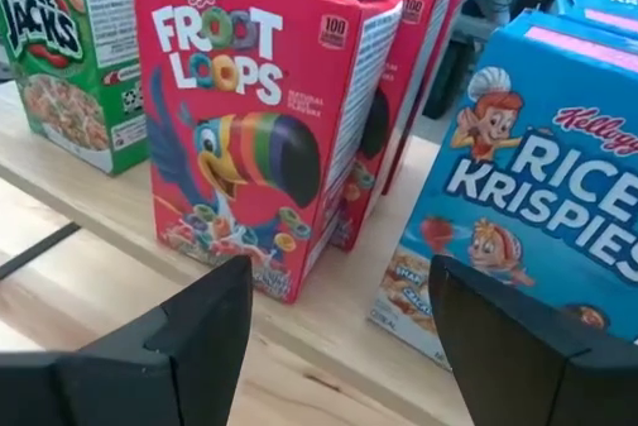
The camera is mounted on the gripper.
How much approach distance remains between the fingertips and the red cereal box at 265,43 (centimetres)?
That'd be 3 centimetres.
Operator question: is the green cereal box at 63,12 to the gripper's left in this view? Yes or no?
yes
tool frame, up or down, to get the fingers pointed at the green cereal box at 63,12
Move up.
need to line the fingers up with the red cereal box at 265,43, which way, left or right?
Left, that's it.
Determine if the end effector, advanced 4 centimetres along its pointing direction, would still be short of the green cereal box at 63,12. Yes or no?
yes
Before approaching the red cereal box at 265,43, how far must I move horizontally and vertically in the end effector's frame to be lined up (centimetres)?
Go 2 centimetres to the left and 6 centimetres up.
